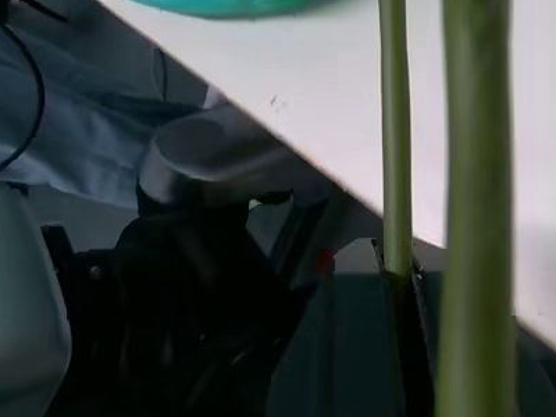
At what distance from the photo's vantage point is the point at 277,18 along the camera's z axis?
0.748ft

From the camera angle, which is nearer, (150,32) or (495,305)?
(495,305)

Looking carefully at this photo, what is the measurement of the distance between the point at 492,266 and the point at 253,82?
190mm

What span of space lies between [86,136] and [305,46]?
0.896m

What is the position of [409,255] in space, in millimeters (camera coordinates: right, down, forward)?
(20, 7, 81)

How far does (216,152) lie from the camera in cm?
45.3

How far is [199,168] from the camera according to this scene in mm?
444

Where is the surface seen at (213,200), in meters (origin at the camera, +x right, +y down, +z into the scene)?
(-0.050, -0.006, 0.448)

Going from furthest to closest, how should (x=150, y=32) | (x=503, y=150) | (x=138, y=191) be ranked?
(x=138, y=191) > (x=150, y=32) > (x=503, y=150)

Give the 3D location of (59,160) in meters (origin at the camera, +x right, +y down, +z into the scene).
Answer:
(-0.380, -0.084, 1.001)

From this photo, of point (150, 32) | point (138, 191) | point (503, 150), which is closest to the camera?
point (503, 150)

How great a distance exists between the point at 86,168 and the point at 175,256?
0.735m

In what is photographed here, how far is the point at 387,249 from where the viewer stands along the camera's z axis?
82 millimetres

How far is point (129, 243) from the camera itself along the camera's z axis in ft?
1.249

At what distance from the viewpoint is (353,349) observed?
6.5cm

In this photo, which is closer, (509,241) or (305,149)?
(509,241)

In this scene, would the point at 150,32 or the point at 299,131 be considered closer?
the point at 299,131

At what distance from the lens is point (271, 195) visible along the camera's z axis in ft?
1.574

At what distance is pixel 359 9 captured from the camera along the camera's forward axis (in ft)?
0.648

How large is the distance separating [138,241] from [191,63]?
0.510 ft

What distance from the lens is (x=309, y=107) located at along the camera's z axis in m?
0.209

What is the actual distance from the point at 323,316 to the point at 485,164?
0.029 meters
